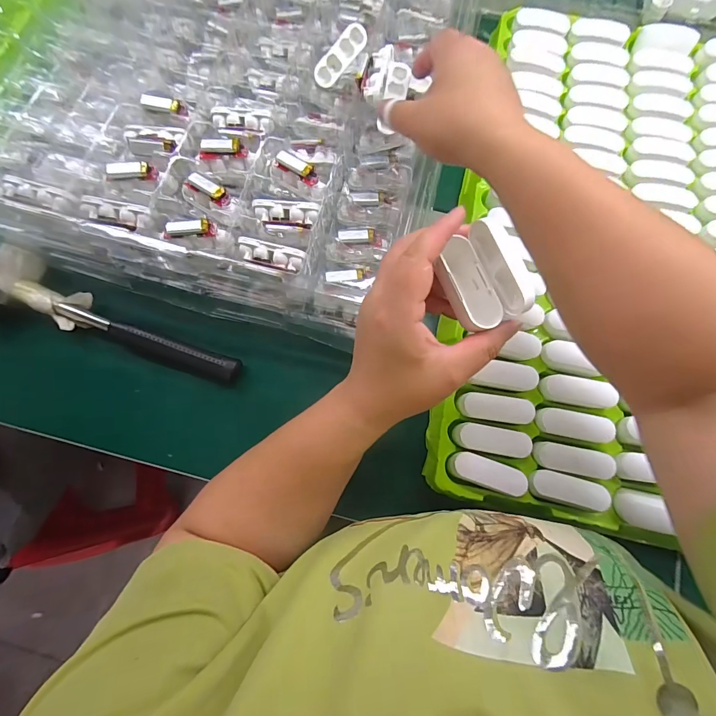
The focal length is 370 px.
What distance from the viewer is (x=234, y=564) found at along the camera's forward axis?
0.249 meters

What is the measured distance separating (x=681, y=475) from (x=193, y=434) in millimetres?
378

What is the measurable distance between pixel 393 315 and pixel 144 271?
0.263 meters

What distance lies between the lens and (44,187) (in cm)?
31.9

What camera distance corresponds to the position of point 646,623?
182 mm

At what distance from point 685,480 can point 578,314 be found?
0.114 metres

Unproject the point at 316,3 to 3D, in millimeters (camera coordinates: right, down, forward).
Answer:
(-47, -396, 411)

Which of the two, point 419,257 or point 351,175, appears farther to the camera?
point 351,175

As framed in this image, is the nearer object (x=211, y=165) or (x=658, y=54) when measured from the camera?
(x=211, y=165)

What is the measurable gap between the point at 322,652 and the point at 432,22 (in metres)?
0.592

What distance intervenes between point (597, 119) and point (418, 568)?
0.490 metres

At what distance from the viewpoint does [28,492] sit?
51.6cm

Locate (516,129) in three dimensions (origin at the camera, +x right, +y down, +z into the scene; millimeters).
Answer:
(104, -150, 242)

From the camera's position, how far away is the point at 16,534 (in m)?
0.510

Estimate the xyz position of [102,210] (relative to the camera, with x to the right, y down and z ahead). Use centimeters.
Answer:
(-22.2, -12.8, 31.9)

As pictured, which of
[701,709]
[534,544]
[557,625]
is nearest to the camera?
[701,709]

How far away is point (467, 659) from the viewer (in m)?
0.187

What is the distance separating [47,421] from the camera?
40.6cm

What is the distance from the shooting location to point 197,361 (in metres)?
0.362

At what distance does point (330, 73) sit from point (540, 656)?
1.564ft

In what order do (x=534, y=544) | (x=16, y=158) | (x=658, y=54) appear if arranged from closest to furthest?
1. (x=534, y=544)
2. (x=16, y=158)
3. (x=658, y=54)

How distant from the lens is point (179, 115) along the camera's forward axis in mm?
343
